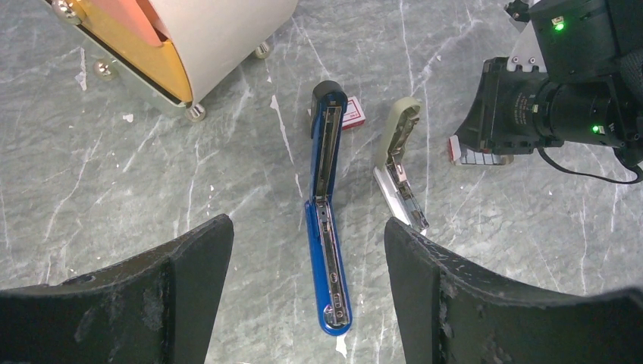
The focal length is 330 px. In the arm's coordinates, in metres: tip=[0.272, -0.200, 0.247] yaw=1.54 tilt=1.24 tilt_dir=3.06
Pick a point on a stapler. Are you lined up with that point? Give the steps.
Stapler: pixel (334, 314)
Spot straight below the gripper: (280, 269)
Error right in the picture ~ 0.057 m
Error up in the picture ~ -0.046 m
Picture right, in the arm's axes = (cos(yaw), sin(yaw)) = (cos(1.54), sin(1.54)) = (0.031, 1.000)
Picture up, in the arm's axes = (-sin(yaw), cos(yaw)) = (-1.000, 0.031)
Move = error right * picture right + error up * picture up = 0.057 * (0.031, 1.000) + (-0.046) * (-1.000, 0.031) = (0.048, 0.056) m
Goal = tip + move = (0.272, -0.200) + (0.048, 0.056) = (0.320, -0.144) m
Length of the move = sqrt(0.048**2 + 0.056**2) = 0.074 m
Lined up (within 0.02 m)? 0.074 >= 0.02, so no
